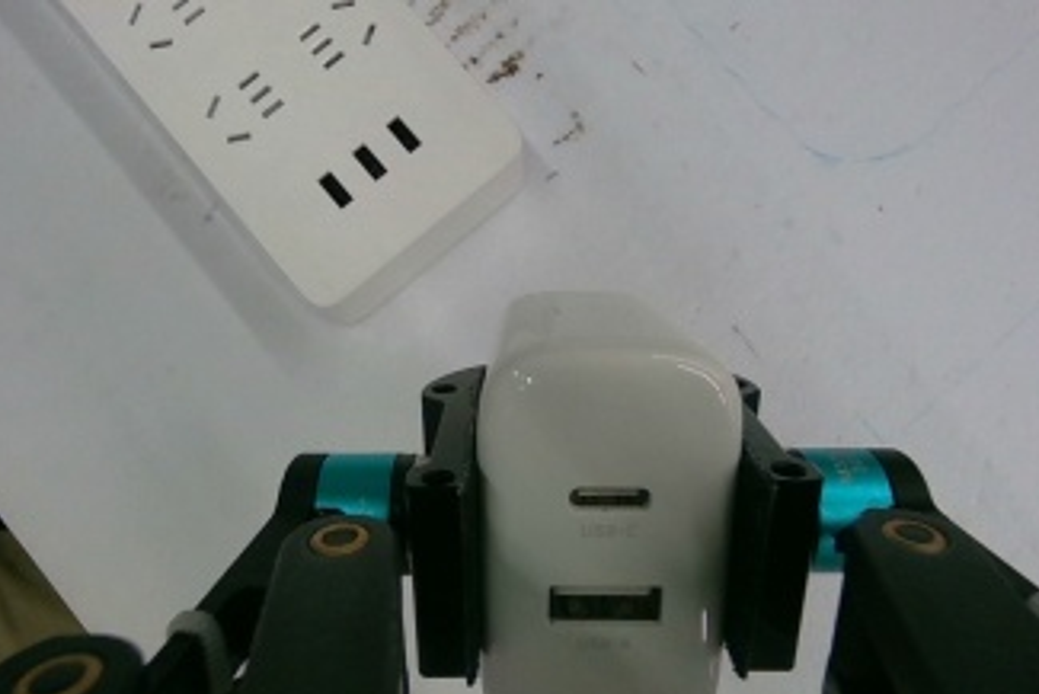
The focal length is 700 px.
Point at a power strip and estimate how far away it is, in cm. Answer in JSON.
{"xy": [350, 142], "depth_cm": 22.0}
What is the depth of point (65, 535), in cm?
23.7
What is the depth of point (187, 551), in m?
0.236
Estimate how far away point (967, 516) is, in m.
0.235
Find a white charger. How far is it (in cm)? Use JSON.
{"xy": [612, 401], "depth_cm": 7.7}
